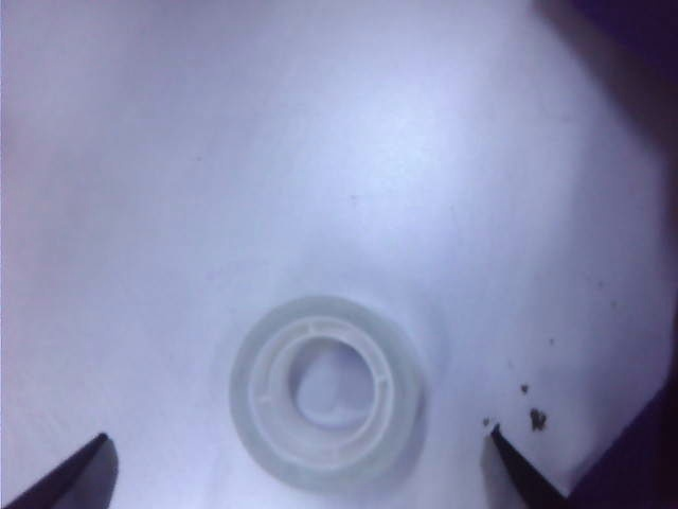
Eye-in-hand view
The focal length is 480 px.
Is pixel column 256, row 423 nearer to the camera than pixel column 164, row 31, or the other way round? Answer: Pixel column 256, row 423, it seems.
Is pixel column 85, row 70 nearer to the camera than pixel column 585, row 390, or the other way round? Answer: Pixel column 585, row 390, it seems.
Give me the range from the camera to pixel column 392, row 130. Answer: Pixel column 392, row 130 sits about 141 mm away.
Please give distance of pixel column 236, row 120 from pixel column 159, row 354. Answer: 77 mm
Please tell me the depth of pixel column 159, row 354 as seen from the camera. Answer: Somewhere near 148 mm.
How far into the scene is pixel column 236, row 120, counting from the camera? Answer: 153 mm or so.
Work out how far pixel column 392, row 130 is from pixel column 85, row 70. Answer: I'd say 111 mm.
